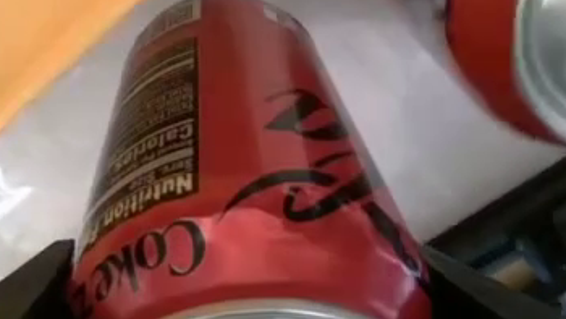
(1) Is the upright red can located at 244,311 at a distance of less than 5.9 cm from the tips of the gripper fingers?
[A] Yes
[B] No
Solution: A
